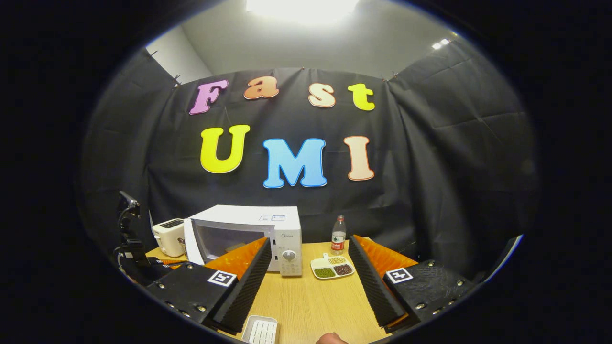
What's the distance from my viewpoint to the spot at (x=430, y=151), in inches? 26.9in or so.
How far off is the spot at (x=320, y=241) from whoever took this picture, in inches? Around 31.2in.
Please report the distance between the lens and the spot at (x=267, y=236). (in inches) 17.6in or so.
